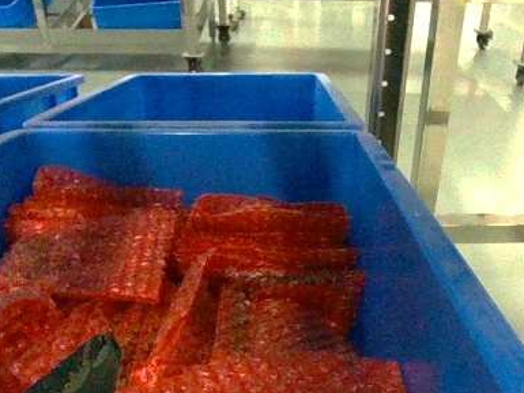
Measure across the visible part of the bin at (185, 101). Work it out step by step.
Actual span ~ 34.2 cm
Edges: (72, 101), (346, 101)
Span in pixels = 346 - 72 = 274 px
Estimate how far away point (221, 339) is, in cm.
34.6
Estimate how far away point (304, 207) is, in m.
0.459
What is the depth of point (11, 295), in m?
0.335
